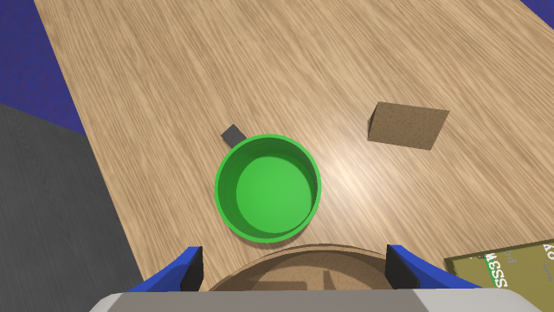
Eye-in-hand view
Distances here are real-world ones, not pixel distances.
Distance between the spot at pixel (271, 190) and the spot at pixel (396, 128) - 17.1 cm
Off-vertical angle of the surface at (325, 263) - 90°
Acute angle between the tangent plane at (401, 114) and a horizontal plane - 54°
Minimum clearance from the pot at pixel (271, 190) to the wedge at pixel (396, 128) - 8.1 cm
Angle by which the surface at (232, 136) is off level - 0°
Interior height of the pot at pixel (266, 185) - 5.8 cm
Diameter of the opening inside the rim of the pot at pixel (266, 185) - 10.9 cm
